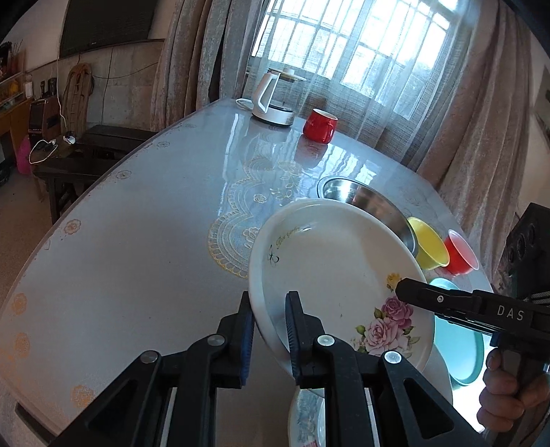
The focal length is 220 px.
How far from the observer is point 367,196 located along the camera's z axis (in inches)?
13.47

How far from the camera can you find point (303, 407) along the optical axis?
4.19 inches

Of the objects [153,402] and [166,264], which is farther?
[166,264]

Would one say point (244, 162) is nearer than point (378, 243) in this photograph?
No

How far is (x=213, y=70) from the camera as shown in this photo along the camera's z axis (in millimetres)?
792

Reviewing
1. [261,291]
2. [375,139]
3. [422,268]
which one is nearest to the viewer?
[261,291]

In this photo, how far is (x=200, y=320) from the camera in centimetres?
16.8

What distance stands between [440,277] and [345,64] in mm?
1069

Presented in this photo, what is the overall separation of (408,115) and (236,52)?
90.8cm

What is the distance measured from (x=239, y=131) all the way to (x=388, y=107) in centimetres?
87.8

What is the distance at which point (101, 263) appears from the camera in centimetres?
16.9

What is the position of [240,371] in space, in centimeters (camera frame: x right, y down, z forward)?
(-1.2, 5.0, 6.2)

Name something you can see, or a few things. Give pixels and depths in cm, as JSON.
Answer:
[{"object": "flowered plate", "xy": [338, 276], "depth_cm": 15.4}]

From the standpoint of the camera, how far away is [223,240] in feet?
0.794

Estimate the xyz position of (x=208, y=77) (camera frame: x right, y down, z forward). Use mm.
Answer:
(-288, -654, 789)

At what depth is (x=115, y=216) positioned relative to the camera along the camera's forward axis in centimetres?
21.5

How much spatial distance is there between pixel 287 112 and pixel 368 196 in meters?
0.386

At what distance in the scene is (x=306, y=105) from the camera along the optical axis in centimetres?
100.2
